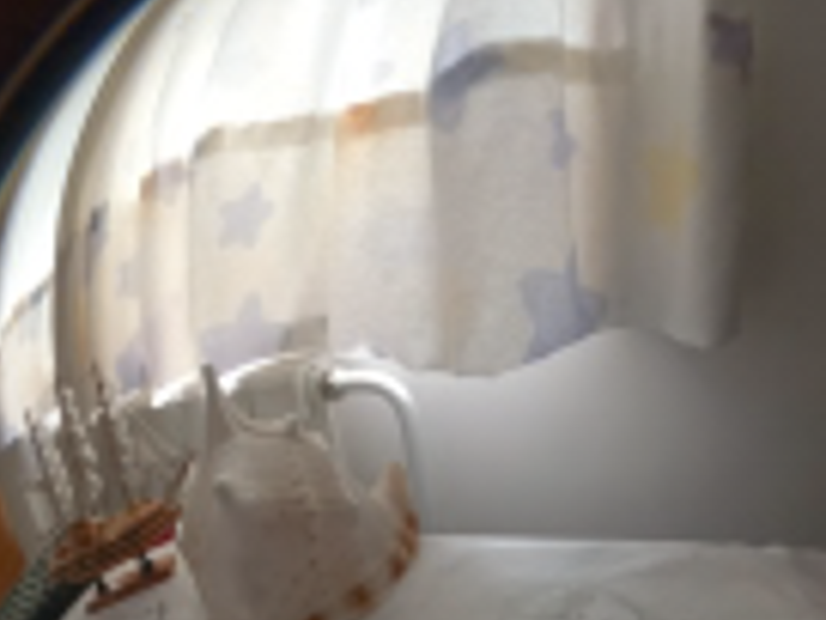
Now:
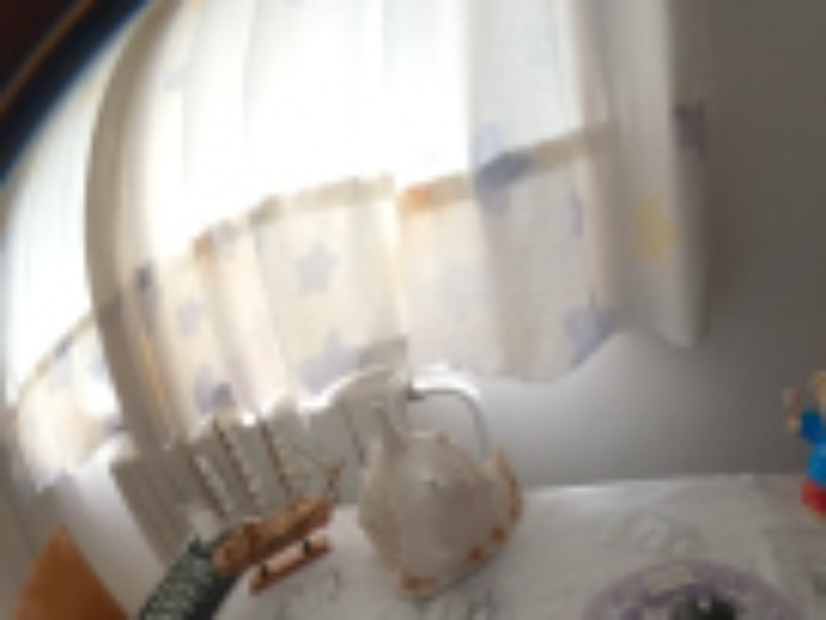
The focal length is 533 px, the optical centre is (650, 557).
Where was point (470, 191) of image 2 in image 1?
[425, 111]
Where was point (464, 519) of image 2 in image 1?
[291, 563]
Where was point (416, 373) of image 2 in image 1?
[335, 360]
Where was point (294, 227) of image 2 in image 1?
[231, 165]
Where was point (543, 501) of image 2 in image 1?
[448, 553]
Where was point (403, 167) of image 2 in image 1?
[356, 87]
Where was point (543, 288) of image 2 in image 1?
[493, 231]
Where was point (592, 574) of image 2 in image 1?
out of view
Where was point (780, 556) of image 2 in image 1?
out of view
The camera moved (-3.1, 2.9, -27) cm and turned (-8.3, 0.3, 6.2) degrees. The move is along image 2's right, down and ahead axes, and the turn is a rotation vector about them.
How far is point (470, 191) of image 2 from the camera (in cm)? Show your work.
Match in image 1: (425, 111)
Lens distortion: too large to triangulate
Estimated depth ≈ 52.5 cm
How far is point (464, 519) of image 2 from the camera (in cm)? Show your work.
Match in image 1: (291, 563)
Lens distortion: too large to triangulate
Estimated depth ≈ 55.4 cm
